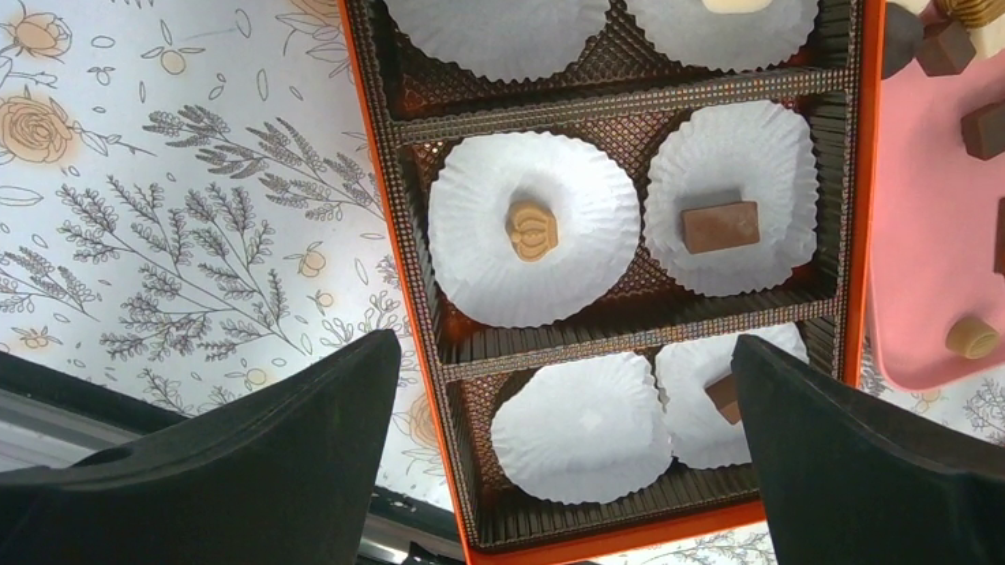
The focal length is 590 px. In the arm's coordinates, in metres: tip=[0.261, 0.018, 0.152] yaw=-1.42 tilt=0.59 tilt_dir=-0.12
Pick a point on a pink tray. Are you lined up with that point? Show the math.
Pink tray: pixel (941, 189)
Spot straight below the gripper: (523, 227)
Gap right in the image ≈ 0.228 m
Gap up in the image ≈ 0.010 m
Image right, in the arm's axes = (cos(yaw), sin(yaw)) = (cos(-1.42), sin(-1.42)) = (0.150, -0.989)
Image up, in the arm's axes = (-sin(yaw), cos(yaw)) = (0.989, 0.150)
Move = gap right × image right + gap up × image up = 0.228 × (0.150, -0.989) + 0.010 × (0.989, 0.150) = (0.044, -0.224) m
Target = tip + move = (0.261, 0.018) + (0.044, -0.224) = (0.305, -0.206) m
Distance to move = √(0.044² + (-0.224)²) = 0.228 m
Lined up (within 0.02 m)? 0.228 ≥ 0.02, so no
